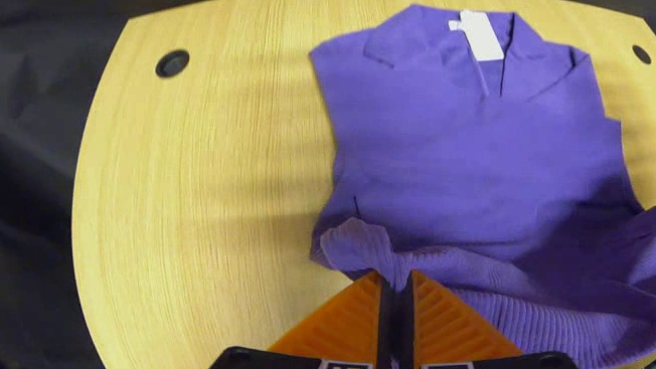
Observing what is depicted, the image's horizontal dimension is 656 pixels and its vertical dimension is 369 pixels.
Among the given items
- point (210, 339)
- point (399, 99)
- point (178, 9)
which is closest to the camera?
point (210, 339)

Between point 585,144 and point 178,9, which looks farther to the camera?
point 178,9

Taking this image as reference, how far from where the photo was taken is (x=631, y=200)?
30.0 centimetres

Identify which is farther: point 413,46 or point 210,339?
point 413,46

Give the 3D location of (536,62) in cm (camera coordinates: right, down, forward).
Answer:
(31.7, -21.1, 38.7)

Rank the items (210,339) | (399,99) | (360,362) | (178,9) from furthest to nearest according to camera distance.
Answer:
(178,9) > (399,99) > (210,339) > (360,362)

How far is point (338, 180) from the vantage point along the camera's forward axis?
1.178 ft

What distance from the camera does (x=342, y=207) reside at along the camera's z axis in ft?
1.139

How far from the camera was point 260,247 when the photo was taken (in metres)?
0.347

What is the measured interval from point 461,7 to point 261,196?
1.515ft

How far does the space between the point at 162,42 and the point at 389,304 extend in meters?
0.564

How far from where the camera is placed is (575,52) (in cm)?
38.3

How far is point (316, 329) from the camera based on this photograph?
0.346ft

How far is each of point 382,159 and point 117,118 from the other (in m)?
0.410

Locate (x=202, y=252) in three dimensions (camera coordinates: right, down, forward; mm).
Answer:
(-148, 91, 349)

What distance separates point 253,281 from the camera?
33.6 cm

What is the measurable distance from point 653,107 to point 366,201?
0.589 metres

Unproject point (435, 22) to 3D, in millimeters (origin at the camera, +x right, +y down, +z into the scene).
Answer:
(157, -284, 418)

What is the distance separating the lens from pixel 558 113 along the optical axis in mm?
359

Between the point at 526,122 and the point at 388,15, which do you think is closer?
the point at 526,122

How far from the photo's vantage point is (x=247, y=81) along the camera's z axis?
1.367 ft

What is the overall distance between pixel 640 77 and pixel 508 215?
0.488 metres

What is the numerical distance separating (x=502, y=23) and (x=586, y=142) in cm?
26.6
